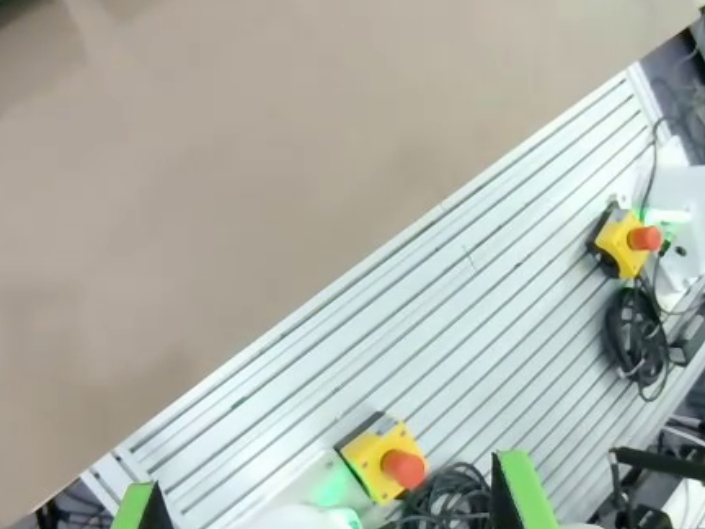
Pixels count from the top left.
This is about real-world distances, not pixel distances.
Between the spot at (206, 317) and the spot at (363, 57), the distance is 28.1 cm.
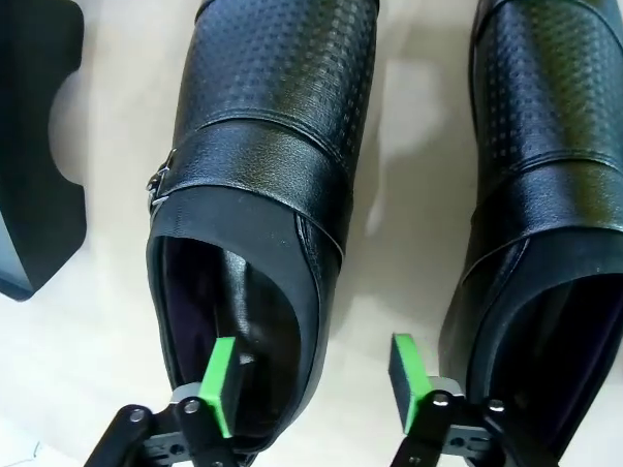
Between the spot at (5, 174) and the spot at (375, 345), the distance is 23.7 cm.
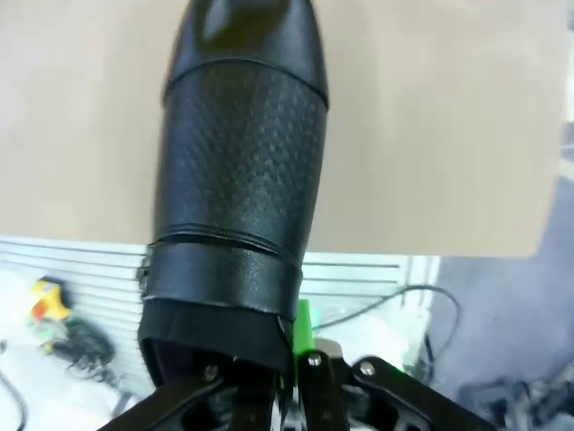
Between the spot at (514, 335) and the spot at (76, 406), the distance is 196.3 cm.
